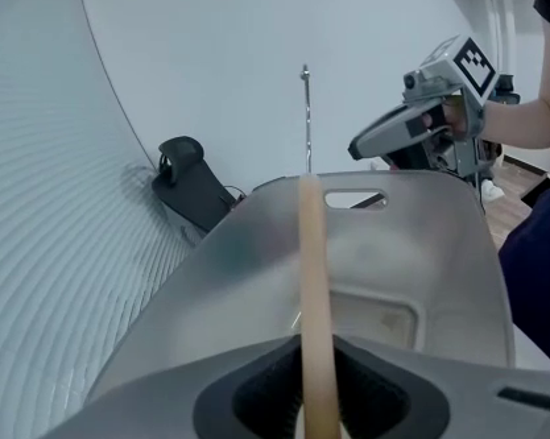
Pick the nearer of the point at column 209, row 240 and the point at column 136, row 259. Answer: The point at column 209, row 240
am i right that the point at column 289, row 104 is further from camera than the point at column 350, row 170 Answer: No
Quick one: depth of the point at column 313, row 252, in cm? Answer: Roughly 9.6 centimetres
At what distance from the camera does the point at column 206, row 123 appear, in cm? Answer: Roughly 109.0 centimetres
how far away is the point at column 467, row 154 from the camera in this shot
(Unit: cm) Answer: Roughly 16.5 centimetres
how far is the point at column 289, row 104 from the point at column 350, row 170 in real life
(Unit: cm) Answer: Roughly 69.3 centimetres
